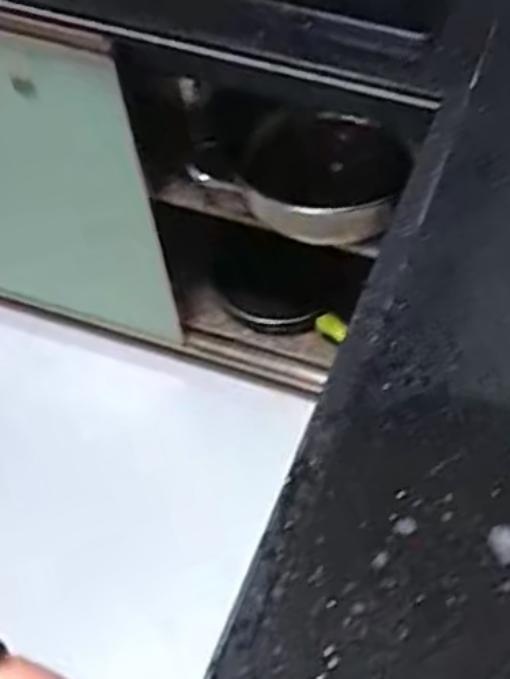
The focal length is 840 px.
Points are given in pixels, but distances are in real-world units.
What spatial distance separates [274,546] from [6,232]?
1033mm

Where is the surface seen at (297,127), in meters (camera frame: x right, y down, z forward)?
(0.065, -0.325, 1.262)

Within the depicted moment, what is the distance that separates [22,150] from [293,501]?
2.816 ft

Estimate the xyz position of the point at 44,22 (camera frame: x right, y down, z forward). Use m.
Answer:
(-0.243, -0.371, 0.991)

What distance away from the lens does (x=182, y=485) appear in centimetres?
162.9

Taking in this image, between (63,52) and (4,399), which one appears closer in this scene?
(63,52)

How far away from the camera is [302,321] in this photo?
1557 millimetres

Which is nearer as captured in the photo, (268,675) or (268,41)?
(268,675)

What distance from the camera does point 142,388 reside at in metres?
1.685

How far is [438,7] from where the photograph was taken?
1079 mm

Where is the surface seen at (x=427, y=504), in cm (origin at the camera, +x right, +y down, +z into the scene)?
(12.4, 11.7, 59.8)

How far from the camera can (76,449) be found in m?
1.730

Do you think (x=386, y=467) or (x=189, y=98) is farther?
(x=189, y=98)

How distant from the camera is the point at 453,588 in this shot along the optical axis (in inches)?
22.29

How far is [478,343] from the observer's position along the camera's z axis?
0.668 metres

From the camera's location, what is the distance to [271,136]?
4.220 ft

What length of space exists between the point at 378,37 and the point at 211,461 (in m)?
0.929

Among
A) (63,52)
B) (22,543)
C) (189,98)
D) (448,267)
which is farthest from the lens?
(22,543)

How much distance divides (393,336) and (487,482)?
0.464ft

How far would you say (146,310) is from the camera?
158.0 cm

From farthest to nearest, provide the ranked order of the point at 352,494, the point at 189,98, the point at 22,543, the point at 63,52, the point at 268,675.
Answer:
1. the point at 22,543
2. the point at 189,98
3. the point at 63,52
4. the point at 352,494
5. the point at 268,675

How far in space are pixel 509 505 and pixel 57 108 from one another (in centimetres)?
85.4

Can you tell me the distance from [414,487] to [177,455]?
108.2 cm
